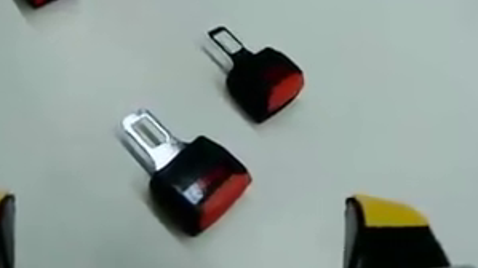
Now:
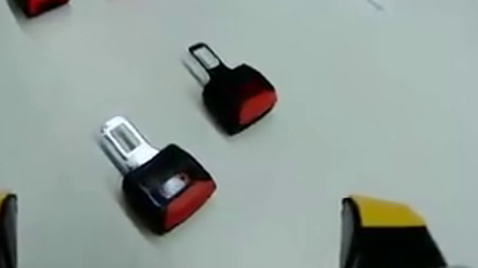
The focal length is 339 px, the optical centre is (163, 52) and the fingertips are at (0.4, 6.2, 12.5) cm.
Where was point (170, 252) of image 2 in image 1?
[202, 253]
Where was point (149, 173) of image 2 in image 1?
[179, 170]
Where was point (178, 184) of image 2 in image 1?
[212, 179]
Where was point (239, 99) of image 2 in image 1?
[266, 85]
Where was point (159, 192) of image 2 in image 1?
[192, 189]
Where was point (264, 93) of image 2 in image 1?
[292, 77]
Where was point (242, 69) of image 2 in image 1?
[266, 53]
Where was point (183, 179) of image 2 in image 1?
[217, 174]
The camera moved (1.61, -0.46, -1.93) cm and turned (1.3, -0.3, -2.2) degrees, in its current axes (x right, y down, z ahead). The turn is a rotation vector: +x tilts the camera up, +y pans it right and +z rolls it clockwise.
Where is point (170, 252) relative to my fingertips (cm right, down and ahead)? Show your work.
Same point in image 1: (202, 253)
Lens distortion: too large to triangulate
Depth ~ 19.2 cm
Right of the camera ~ 0.4 cm
Down from the camera ~ 13.1 cm
Offset = (right, down, depth) - fingertips = (0.4, 13.1, 19.2) - (0.4, 6.2, 12.5) = (0.0, 6.9, 6.7) cm
Between the fingers? no
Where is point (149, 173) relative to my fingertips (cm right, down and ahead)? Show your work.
Same point in image 1: (179, 170)
Lens distortion: small
With the camera's turn undone = (179, 170) rotated by (-1.3, 0.3, 2.2) degrees = (176, 179)
Disparity in x = 176 - 149 = 27 px
Pixels from centre = 176 - 163 = 13 px
Depth = (focal length * move right - pixels from centre * move ahead) / disparity = (339 * 1.61 - 13 * (-1.93)) / 27 = (545.79 - (-25.09)) / 27 = 570.88 / 27 = 21.1 cm
Right of the camera ~ -0.9 cm
Down from the camera ~ 8.0 cm
Offset = (right, down, depth) - fingertips = (-0.9, 8.0, 21.1) - (0.4, 6.2, 12.5) = (-1.3, 1.8, 8.6) cm
Between the fingers? no
